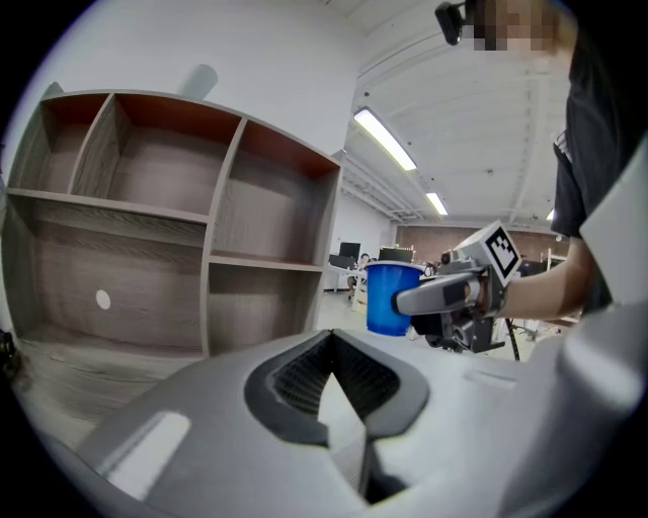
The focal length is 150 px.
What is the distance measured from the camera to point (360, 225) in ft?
14.499

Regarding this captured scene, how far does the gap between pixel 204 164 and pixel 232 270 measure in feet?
0.902

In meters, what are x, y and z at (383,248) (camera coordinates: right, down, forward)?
(1.005, -0.178, 2.606)

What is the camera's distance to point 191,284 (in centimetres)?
29.6

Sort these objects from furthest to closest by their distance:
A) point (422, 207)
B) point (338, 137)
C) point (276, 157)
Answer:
point (422, 207) > point (338, 137) > point (276, 157)

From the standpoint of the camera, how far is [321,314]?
96.92 inches

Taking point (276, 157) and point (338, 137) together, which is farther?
point (338, 137)

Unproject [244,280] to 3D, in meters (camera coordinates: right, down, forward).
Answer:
(-0.219, 0.060, 0.379)

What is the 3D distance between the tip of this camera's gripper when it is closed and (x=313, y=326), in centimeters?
30.8

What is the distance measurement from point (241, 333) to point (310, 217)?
15.93 inches

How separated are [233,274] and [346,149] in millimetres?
2842

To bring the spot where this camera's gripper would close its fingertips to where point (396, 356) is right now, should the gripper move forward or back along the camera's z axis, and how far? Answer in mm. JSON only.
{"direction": "back", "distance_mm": 49}

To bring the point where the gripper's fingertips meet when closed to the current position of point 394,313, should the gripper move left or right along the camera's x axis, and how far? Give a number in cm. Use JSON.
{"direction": "right", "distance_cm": 6.1}

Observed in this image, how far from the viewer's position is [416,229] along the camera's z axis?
4961 mm

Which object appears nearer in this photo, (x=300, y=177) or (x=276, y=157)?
(x=276, y=157)

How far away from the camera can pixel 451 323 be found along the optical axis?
168 millimetres

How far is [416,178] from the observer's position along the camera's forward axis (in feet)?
8.569

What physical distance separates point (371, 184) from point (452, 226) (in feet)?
9.977

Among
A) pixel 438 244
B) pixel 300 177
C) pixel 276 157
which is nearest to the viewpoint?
pixel 276 157

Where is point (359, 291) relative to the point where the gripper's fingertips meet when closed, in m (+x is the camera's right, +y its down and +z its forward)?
(0.629, 0.585, 2.719)

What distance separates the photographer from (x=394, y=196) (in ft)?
12.010

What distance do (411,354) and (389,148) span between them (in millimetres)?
2201

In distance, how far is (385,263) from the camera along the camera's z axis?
0.154 meters

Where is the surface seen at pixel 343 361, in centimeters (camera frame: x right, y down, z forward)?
(1.2, 6.9, 9.0)

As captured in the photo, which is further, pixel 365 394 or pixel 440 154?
pixel 440 154

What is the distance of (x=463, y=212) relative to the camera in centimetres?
345.3

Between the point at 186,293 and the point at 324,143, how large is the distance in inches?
24.65
